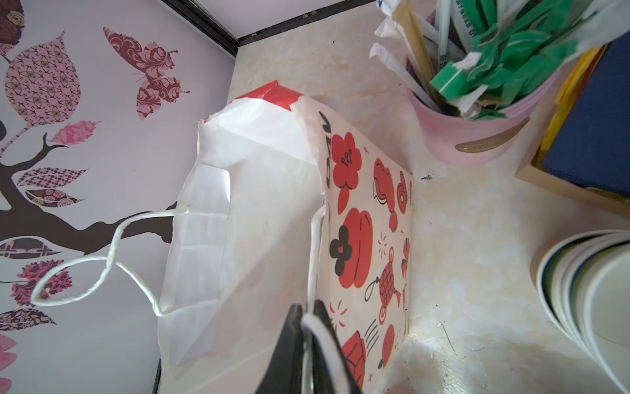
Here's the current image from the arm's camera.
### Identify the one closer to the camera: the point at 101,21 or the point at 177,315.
The point at 177,315, it seems.

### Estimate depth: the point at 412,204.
32 centimeters, roughly.

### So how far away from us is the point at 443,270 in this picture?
Around 29 centimeters.

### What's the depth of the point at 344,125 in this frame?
Somewhere near 16 centimeters.

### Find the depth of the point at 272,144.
Close to 21 centimeters.

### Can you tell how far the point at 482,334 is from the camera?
I'd say 26 centimeters.

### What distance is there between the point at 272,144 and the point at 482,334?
Roughly 32 centimeters.

